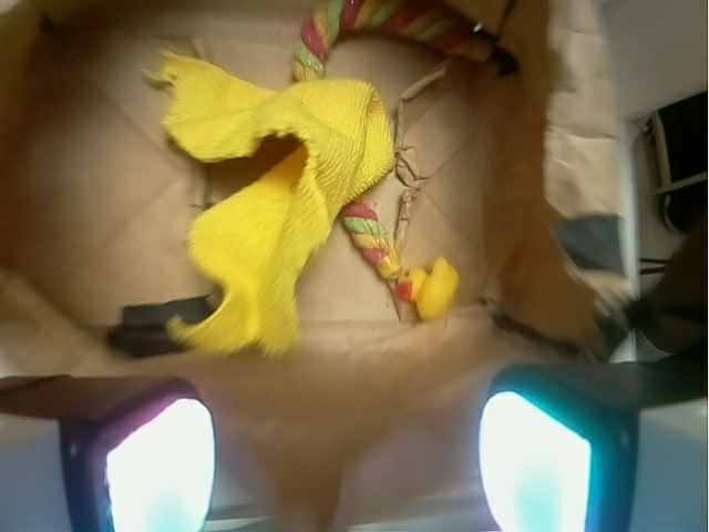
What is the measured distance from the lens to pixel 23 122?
168 mm

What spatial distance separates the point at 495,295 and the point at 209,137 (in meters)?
0.160

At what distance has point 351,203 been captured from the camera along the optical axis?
0.634ft

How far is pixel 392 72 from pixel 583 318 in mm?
163

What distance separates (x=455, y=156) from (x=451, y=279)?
0.239 ft

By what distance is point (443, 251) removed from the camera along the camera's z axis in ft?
0.675

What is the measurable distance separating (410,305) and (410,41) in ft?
0.494

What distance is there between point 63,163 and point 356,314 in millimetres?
168

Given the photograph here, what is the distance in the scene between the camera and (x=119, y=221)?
7.02 inches

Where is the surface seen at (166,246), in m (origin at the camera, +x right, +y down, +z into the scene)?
(-0.085, -0.012, 0.181)

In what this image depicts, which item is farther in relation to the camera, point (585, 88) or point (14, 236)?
point (14, 236)

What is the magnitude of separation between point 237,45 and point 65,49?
9.0 centimetres

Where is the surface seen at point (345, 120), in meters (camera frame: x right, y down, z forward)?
(0.003, -0.063, 0.152)

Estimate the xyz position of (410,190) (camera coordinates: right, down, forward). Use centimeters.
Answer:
(4.1, -4.5, 20.2)

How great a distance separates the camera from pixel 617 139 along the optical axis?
0.112 m

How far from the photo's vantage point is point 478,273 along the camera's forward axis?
0.676 ft

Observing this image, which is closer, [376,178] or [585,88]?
[585,88]

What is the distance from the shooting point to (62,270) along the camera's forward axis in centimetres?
17.3

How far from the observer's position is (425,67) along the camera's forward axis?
8.04 inches

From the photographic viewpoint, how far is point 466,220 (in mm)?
209

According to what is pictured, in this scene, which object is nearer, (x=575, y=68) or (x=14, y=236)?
(x=575, y=68)
